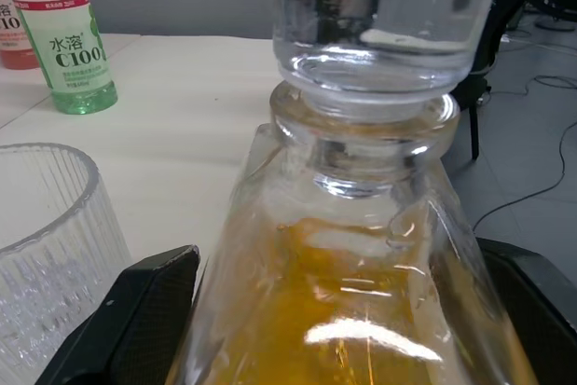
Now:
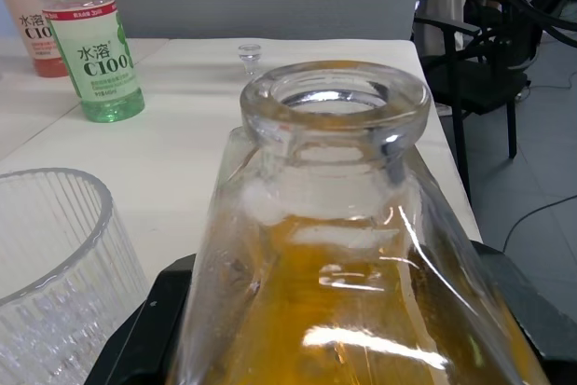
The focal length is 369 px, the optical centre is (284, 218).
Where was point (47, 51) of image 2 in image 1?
[14, 42]
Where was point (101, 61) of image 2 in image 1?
[73, 52]
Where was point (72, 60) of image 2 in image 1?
[43, 50]
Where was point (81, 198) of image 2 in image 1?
[66, 171]
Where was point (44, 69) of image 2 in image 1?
[11, 61]
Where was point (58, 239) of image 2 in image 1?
[41, 211]
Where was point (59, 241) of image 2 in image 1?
[42, 214]
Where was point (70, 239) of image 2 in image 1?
[53, 211]
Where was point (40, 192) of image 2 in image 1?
[25, 166]
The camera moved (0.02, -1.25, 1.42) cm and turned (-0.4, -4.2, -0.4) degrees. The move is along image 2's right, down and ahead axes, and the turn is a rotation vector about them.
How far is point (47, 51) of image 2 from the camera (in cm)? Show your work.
Match in image 1: (14, 42)
Lens distortion: small
Without the rotation = (14, 42) rotated by (0.4, 4.2, 0.4) degrees = (54, 46)
Disparity in x = 54 - 47 = 7 px, too small to triangulate
Estimated depth ≈ 46.6 cm
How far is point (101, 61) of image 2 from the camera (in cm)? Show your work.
Match in image 1: (73, 52)
Lens distortion: small
Without the rotation = (73, 52) rotated by (0.4, 4.2, 0.4) degrees = (108, 54)
Disparity in x = 108 - 101 = 7 px, too small to triangulate
Estimated depth ≈ 34.6 cm
